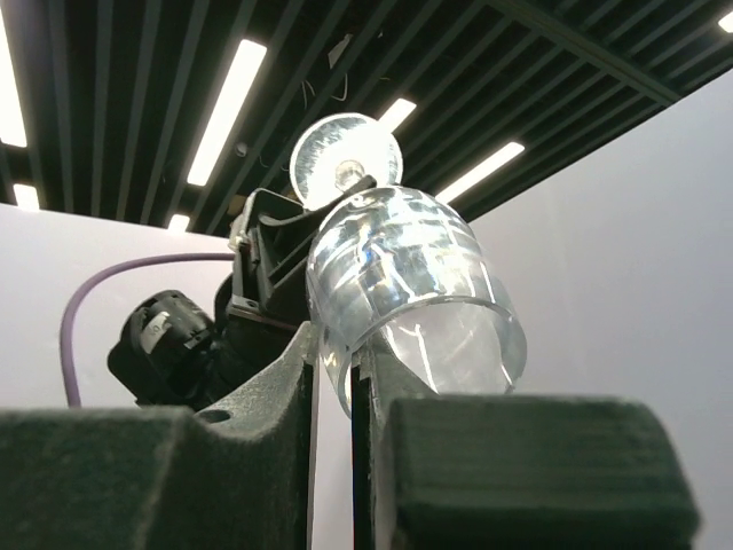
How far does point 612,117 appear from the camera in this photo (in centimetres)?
244.4

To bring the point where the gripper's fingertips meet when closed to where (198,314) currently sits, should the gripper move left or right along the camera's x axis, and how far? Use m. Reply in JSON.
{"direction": "left", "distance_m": 0.109}

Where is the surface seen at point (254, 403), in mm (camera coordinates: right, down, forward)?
(-20, 22, 79)

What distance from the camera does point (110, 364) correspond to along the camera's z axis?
1.000 ft

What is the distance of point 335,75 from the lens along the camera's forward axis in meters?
2.035

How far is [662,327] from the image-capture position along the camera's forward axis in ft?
1.877

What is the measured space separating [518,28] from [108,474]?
2216mm

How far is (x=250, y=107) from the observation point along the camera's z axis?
2219 millimetres

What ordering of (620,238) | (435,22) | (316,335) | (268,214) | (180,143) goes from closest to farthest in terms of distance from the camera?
(316,335)
(268,214)
(620,238)
(435,22)
(180,143)

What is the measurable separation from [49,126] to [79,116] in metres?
0.213

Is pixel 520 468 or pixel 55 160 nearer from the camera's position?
pixel 520 468

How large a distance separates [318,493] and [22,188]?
9.944 ft

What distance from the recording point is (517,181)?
2958mm

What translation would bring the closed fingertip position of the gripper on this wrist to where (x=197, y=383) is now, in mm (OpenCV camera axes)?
(-105, 52, 149)

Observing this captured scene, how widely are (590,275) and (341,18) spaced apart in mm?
1650

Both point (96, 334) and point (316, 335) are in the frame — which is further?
point (96, 334)

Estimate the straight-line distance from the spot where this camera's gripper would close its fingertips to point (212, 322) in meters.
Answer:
0.189

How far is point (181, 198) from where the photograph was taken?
302.1cm

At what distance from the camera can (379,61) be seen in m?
1.981

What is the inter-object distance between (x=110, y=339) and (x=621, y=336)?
2.555 feet

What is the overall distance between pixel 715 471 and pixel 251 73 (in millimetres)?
2102

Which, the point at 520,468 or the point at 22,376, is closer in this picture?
the point at 520,468

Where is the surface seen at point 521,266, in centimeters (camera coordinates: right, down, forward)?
(27.0, -2.3, 78.7)

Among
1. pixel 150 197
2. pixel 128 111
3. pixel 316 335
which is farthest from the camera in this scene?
pixel 150 197

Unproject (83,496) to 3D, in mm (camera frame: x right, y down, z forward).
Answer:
(-19, 14, 29)

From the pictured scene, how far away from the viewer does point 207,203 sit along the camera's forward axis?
121.81 inches

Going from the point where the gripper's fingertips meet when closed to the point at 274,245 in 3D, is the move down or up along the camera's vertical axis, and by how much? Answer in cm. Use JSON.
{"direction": "up", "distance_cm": 3.7}
